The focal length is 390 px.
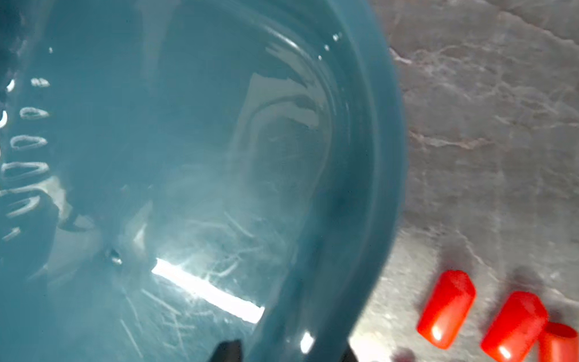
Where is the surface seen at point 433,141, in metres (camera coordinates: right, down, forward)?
(0.047, -0.013, 0.128)

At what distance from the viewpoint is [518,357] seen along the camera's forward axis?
0.415ft

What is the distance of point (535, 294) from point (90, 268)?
0.528ft

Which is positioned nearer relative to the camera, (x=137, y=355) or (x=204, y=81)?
(x=204, y=81)

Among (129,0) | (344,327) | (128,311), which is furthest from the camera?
(128,311)

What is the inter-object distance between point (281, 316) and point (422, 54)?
0.319ft

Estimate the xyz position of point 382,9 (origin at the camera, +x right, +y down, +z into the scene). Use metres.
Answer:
(0.030, -0.053, 0.123)

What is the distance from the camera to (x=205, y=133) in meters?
0.137

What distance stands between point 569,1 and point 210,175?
0.124 metres

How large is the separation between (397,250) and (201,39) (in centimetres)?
9.7

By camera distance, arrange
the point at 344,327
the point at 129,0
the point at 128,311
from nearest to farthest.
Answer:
1. the point at 344,327
2. the point at 129,0
3. the point at 128,311

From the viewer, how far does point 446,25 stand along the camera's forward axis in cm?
12.0

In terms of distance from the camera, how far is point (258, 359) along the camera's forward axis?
0.146 m

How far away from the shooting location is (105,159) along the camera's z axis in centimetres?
14.7

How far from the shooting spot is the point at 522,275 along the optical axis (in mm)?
130

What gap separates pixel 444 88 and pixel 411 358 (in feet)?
0.289

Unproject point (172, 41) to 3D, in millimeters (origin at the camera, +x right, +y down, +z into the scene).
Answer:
(-42, -47, 133)

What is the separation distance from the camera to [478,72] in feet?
0.397

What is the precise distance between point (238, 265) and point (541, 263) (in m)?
0.101

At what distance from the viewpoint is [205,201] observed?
0.467 feet

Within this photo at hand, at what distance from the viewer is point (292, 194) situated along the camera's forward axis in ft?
0.447

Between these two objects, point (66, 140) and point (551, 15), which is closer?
point (551, 15)
